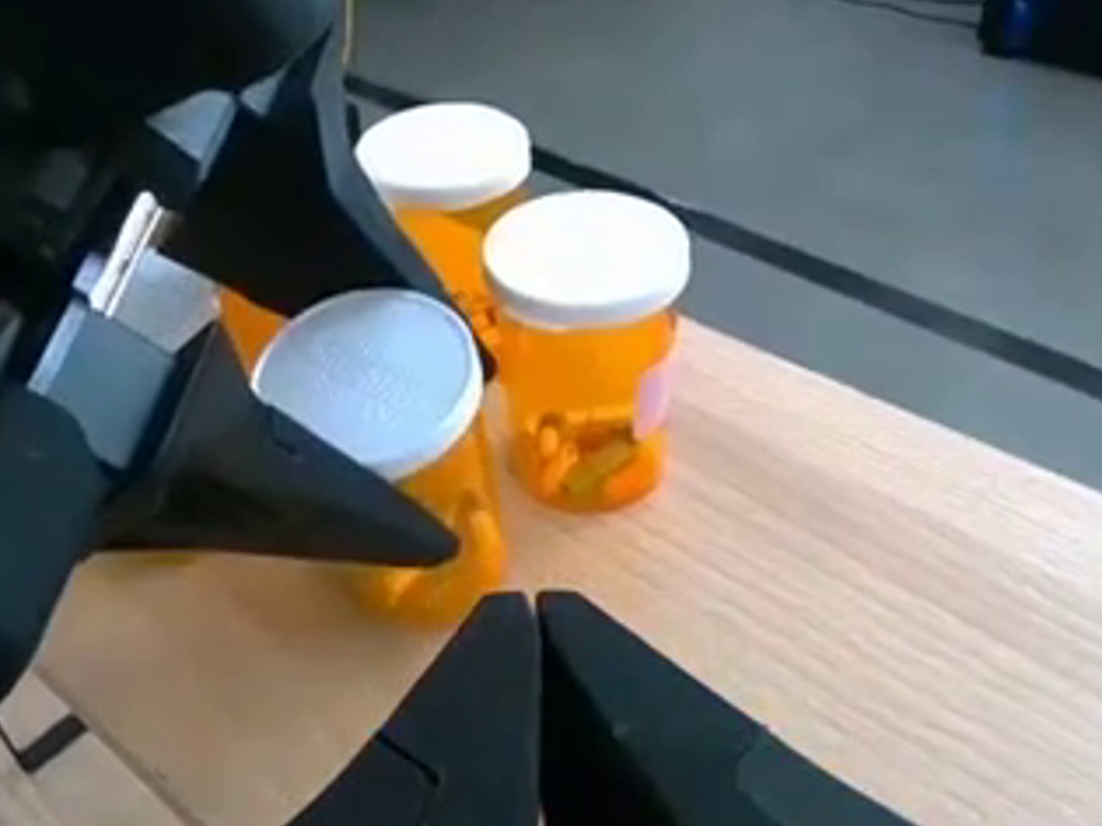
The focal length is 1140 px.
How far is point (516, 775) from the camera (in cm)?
6.8
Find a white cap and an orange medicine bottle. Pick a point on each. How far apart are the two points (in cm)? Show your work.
White cap: pixel (365, 369), depth ≈ 23.8 cm
Orange medicine bottle: pixel (592, 246), depth ≈ 25.8 cm
Gap across the image ≈ 5.8 cm
Depth gap = 25.8 - 23.8 = 2.0 cm
Total distance = sqrt(gap across the image^2 + depth gap^2) = sqrt(5.8^2 + 2.0^2) = 6.1 cm
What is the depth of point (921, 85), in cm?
252.8
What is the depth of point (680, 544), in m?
0.26
